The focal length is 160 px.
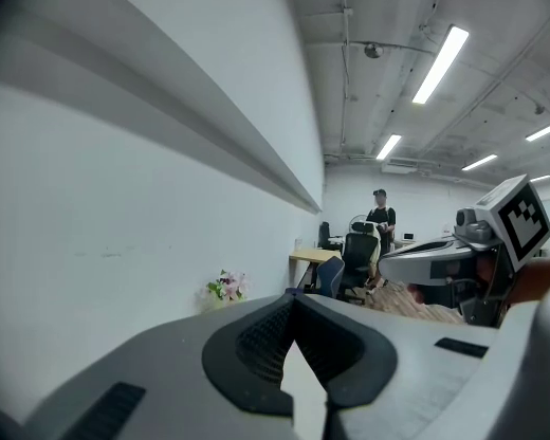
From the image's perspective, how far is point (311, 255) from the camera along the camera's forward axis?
79.98 inches

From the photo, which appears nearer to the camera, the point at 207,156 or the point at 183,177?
the point at 183,177

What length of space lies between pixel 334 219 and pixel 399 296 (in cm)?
323.1

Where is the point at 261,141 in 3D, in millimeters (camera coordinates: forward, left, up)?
(682, 65, 358)

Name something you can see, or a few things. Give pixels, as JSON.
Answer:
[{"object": "person", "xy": [379, 220]}]

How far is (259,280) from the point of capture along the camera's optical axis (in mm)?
1110

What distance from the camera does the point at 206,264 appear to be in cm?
61.5

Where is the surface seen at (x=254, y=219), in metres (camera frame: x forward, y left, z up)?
(1.000, 0.130, 0.003)

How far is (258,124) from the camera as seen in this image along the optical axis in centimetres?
58.0

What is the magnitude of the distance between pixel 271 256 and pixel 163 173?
103.8 cm

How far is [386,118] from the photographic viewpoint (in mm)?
2538

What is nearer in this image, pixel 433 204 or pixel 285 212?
pixel 285 212

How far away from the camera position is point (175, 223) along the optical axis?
47.6 centimetres

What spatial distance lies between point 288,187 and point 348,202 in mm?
3948

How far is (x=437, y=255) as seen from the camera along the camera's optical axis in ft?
0.347

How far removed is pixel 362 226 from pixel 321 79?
2380mm

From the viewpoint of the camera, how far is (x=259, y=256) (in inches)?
43.54

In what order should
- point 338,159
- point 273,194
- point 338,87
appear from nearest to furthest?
point 273,194 → point 338,87 → point 338,159
